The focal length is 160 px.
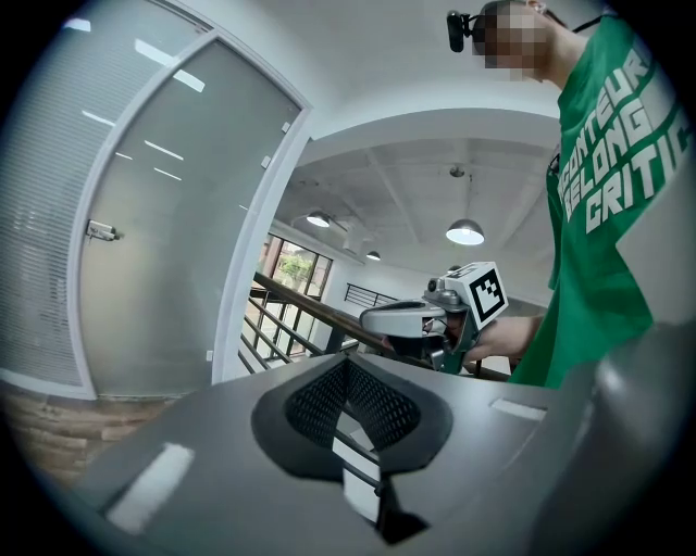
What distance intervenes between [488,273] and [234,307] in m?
1.249

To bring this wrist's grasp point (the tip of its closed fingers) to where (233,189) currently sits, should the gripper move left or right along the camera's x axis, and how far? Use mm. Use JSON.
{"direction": "left", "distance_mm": 722}

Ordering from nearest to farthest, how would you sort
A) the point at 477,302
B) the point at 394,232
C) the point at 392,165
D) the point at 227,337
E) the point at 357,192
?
1. the point at 477,302
2. the point at 227,337
3. the point at 392,165
4. the point at 357,192
5. the point at 394,232

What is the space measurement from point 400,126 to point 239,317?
168.2 cm

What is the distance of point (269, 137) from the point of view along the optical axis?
0.878m

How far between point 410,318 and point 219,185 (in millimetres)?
1172

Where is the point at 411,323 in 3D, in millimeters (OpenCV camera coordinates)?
(75, 58, 185)

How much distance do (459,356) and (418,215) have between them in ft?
15.475

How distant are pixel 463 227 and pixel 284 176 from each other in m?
2.133

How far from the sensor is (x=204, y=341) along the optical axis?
852mm

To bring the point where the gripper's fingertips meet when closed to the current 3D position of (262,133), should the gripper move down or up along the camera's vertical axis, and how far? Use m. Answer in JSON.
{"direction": "up", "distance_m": 1.023}

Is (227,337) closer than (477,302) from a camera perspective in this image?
No

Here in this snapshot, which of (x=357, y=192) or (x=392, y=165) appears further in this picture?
(x=357, y=192)

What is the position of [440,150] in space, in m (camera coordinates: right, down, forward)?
(1.501, -2.039, 2.090)

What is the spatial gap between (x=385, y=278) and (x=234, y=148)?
20.433 ft

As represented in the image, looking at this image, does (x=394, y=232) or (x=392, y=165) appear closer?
(x=392, y=165)

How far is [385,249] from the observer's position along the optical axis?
20.704 feet

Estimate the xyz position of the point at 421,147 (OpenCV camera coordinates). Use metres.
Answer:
(1.195, -2.116, 2.176)

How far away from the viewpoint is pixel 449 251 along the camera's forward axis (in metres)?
5.135

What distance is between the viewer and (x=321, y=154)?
1.285 m

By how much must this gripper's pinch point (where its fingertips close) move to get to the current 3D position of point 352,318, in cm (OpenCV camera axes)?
(1.0, 14.7, 62.4)

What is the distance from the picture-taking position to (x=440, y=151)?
2.111m

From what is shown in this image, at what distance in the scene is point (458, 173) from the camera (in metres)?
1.739

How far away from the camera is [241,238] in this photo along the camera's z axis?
93.3 centimetres

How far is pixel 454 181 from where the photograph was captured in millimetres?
2638

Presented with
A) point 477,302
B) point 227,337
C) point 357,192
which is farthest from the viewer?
point 357,192

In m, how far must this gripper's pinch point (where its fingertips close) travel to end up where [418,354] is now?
0.152
